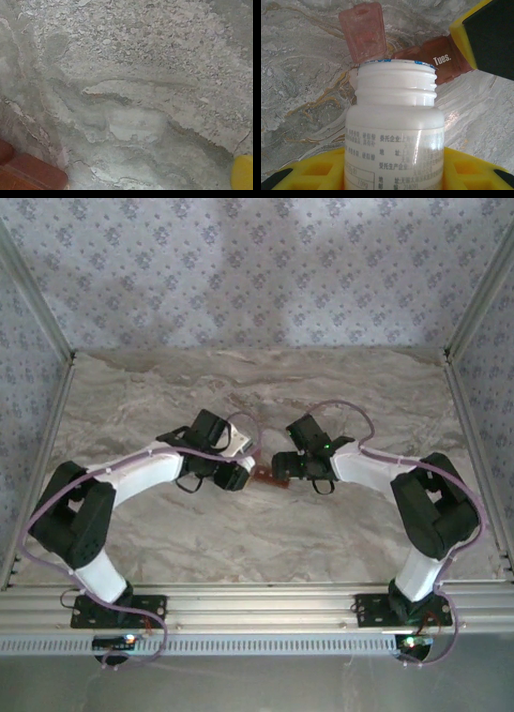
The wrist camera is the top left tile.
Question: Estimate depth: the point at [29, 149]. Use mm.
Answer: approximately 121 mm

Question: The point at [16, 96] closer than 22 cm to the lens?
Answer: yes

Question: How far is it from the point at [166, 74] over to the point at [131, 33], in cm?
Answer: approximately 2.3 cm

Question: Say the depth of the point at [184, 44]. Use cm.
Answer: approximately 11.2 cm

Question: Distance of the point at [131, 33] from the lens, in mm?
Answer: approximately 113 mm

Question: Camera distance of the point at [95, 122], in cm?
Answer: approximately 11.8 cm

